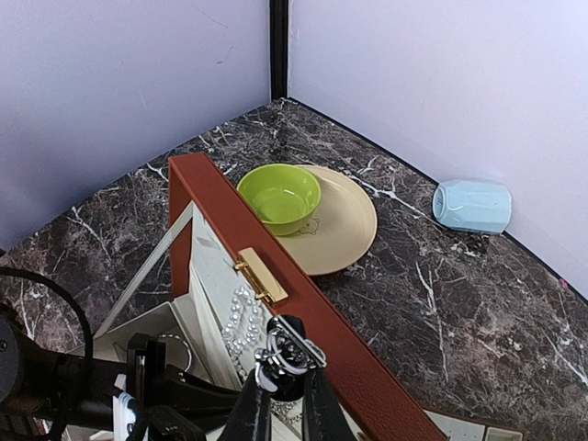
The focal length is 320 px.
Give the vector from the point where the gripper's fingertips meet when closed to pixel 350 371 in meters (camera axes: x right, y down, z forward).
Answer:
(0.028, 0.014, 0.032)

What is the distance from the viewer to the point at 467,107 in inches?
16.49

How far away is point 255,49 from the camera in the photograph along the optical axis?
2.040 feet

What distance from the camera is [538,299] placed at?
1.198 feet

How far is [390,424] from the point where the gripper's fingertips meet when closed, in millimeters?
57

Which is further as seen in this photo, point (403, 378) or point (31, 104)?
point (31, 104)

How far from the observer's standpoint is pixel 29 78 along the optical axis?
0.334 metres

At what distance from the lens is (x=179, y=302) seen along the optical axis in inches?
11.90

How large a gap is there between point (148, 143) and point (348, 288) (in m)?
0.467

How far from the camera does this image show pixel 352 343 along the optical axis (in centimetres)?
13.6

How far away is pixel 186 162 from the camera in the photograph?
0.682ft

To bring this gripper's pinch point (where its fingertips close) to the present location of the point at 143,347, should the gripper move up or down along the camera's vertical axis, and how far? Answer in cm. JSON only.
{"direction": "down", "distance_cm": 3.3}

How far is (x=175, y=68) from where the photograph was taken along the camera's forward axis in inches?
20.50

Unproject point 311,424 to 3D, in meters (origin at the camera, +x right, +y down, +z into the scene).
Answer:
(0.006, 0.047, 0.062)

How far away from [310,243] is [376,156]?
24.2 cm

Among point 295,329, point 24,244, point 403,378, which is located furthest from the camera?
point 24,244

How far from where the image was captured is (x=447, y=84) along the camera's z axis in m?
0.423

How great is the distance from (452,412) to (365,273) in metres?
0.212

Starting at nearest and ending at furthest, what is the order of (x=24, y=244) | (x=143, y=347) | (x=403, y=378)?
(x=143, y=347) → (x=403, y=378) → (x=24, y=244)

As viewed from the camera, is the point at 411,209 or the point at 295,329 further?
the point at 411,209

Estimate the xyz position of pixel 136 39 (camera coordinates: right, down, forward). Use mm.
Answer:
(-252, -308, 430)

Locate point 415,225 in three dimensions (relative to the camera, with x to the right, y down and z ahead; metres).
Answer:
(0.199, 0.007, 0.456)

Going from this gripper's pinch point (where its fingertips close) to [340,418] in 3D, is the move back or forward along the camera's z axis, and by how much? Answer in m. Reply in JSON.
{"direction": "back", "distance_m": 0.029}

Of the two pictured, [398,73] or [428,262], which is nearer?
[428,262]

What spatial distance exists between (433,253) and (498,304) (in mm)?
126

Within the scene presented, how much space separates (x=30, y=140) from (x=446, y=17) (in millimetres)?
680

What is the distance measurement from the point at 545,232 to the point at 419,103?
1.024ft
